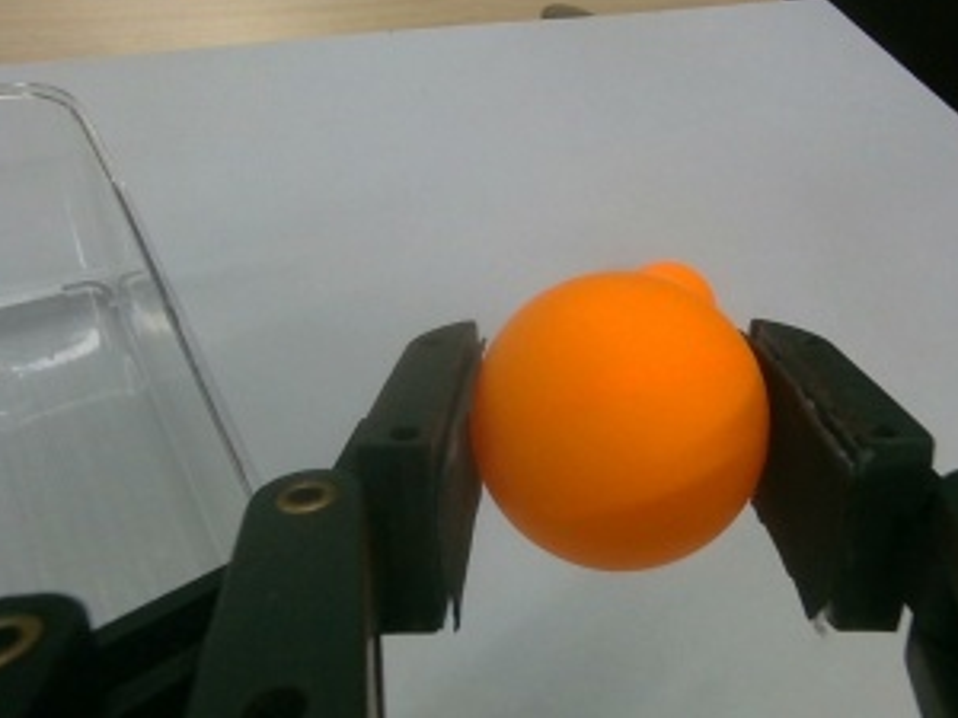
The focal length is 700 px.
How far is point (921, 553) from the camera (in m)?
0.066
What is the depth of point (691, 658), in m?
0.219
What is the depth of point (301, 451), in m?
0.219
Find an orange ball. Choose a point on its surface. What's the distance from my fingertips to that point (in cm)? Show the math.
Where the fingertips would meet: at (605, 380), depth ≈ 11.4 cm
Orange ball: at (617, 410), depth ≈ 7.0 cm
Ahead = object depth − fingertip depth = 7.0 − 11.4 = -4.4 cm
Right of the fingertips ≈ -0.2 cm
Down from the fingertips ≈ 0.0 cm
Distance = √(ahead² + right² + down²) = √((-4.4)² + (-0.2)² + 0.0²) = 4.4 cm
